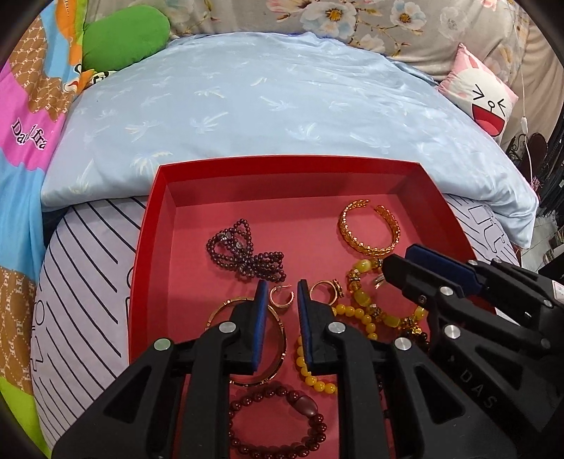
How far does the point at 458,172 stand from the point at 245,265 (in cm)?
30.5

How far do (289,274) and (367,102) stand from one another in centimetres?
29.7

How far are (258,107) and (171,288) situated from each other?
0.215m

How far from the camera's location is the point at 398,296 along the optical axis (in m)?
0.153

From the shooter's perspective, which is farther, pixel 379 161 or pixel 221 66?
pixel 221 66

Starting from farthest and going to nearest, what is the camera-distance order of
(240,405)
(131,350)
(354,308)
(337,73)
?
(337,73) > (354,308) > (240,405) > (131,350)

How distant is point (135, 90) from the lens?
10.01 inches

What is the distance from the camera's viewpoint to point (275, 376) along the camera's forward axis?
11.6 centimetres

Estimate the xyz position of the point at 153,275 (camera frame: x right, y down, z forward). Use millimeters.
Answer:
(-82, 29, 118)

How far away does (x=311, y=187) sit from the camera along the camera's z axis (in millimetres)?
187

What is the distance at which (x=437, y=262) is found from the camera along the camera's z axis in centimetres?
10.9

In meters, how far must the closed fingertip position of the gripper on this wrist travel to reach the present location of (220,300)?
0.046

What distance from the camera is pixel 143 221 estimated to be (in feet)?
0.372

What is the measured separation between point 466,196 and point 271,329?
12.60 inches

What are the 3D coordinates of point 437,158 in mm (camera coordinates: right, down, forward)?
(210, -96, 227)

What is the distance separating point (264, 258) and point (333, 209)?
0.083 meters

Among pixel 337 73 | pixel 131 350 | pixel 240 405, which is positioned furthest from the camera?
pixel 337 73

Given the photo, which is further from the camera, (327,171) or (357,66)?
(357,66)

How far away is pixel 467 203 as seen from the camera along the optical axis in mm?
237

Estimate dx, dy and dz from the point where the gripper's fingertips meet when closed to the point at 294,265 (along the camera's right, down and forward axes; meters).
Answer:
(0.009, -0.008, 0.031)

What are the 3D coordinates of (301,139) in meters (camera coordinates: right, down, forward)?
(0.019, -0.089, 0.200)

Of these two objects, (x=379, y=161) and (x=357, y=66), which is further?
(x=357, y=66)

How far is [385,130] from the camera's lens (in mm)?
239

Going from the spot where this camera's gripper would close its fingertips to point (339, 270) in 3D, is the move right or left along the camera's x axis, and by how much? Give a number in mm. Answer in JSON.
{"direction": "right", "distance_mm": 45}

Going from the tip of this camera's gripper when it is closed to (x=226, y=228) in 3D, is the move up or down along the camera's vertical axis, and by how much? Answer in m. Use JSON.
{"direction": "up", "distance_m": 0.035}

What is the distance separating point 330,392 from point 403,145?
0.266 metres

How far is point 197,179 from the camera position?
0.157 m
